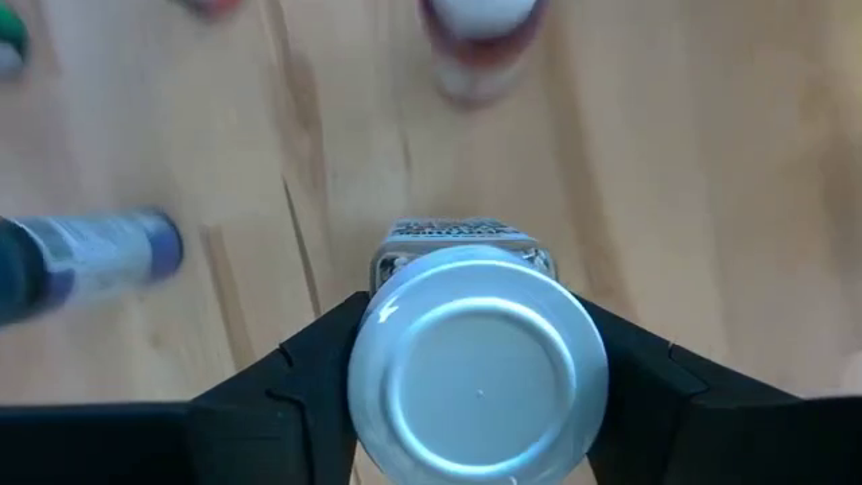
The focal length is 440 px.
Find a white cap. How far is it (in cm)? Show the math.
Location: (477, 379)
Opposite edges: (350, 365), (606, 365)
Size in the image = 606 - 350 = 256 px
True size ~ 4.3 cm
Depth = focal length * true size / size in the image = 440 * 4.3 / 256 = 7.4 cm
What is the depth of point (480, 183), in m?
0.19
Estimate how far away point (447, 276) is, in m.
0.07
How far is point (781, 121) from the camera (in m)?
0.18
